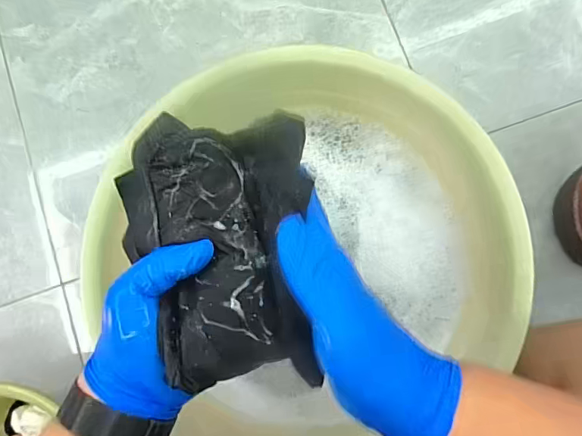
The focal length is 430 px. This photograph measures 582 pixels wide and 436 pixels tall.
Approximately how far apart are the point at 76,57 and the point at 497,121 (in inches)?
36.61

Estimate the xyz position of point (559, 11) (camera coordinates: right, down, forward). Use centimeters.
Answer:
(58.8, -45.2, 94.1)

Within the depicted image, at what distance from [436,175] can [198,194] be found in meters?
0.308

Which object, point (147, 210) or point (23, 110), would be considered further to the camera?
point (23, 110)

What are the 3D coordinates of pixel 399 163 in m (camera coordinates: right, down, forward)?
(0.125, -0.063, 0.494)

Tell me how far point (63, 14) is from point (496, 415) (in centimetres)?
111.3

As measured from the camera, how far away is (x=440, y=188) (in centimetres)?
48.1

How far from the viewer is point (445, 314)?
46.4 centimetres

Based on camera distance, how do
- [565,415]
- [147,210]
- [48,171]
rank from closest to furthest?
[565,415] < [147,210] < [48,171]

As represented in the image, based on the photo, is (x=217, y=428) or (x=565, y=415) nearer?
(x=565, y=415)

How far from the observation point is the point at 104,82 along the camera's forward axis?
0.958 m

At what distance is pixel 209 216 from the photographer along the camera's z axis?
0.890 feet

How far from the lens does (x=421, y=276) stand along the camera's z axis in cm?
46.6

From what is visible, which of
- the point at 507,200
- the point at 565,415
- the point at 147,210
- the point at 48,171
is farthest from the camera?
the point at 48,171

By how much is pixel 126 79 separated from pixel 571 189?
0.948m

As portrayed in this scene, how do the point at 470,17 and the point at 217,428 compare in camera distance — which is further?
the point at 470,17

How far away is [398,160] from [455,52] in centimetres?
54.7

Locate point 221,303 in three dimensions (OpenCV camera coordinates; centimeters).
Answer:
(-4.3, 5.2, 26.4)

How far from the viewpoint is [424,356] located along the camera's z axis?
0.809ft

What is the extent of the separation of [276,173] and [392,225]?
240mm

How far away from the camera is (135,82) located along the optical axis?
37.77 inches

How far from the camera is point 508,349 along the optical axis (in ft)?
1.295

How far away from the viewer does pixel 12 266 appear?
92.5 centimetres
